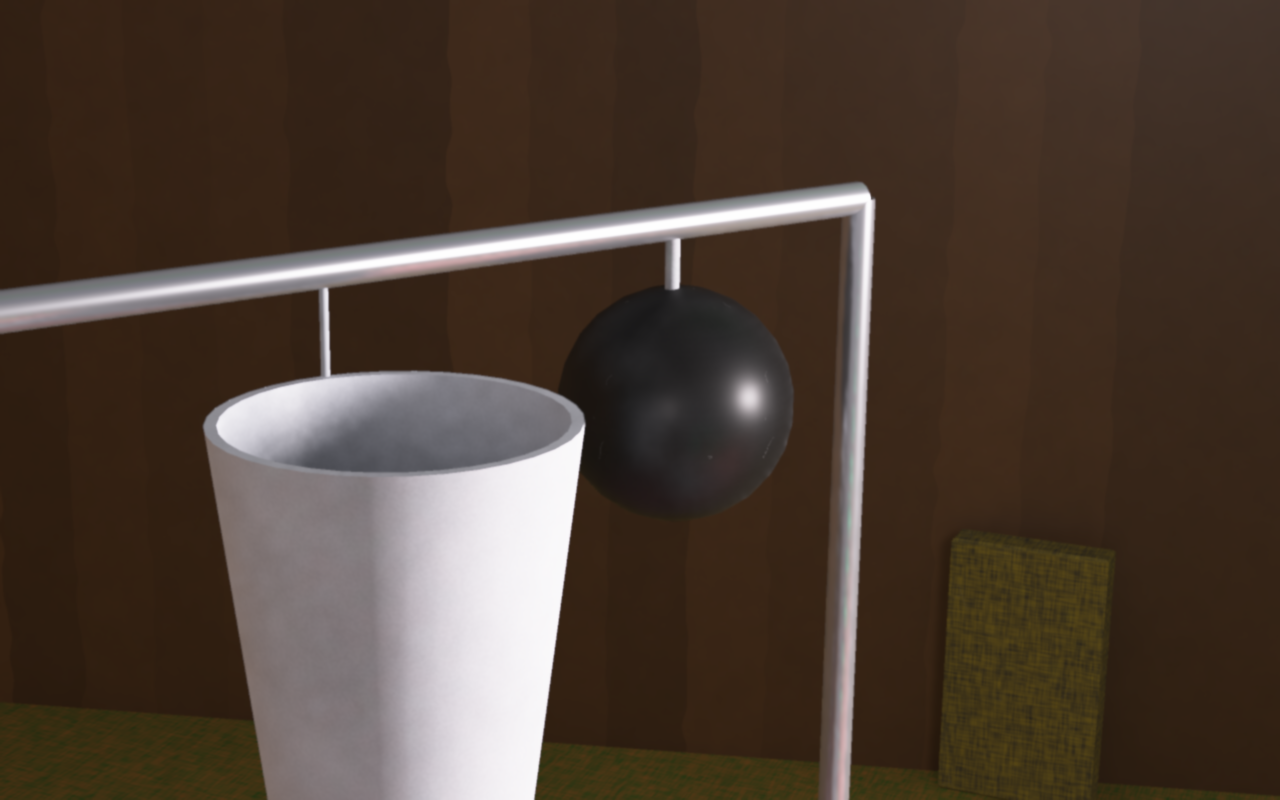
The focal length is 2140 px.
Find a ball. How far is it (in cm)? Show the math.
Pixel: (678, 402)
Endpoints: (649, 287), (709, 515)
Size in the image = sqrt((709 - 649)**2 + (515 - 287)**2) = 236 px
Actual size ~ 6.5 cm
Distance = focal length * actual size / size in the image = 2140 * 6.5 / 236 = 58.9 cm
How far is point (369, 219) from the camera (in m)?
3.163
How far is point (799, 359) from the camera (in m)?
3.127
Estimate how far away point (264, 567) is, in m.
0.473
